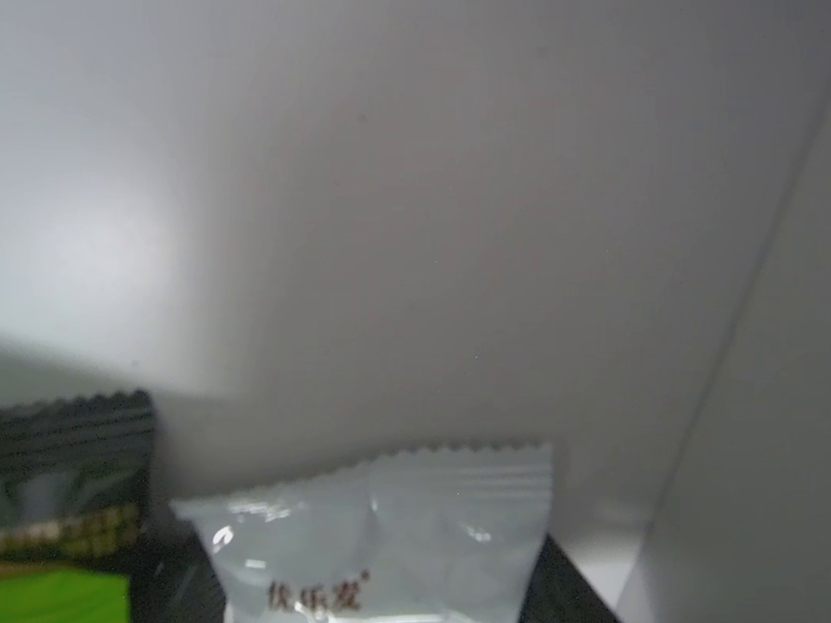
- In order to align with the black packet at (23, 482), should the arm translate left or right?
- left
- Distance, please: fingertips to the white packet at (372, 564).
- about 1.3 cm
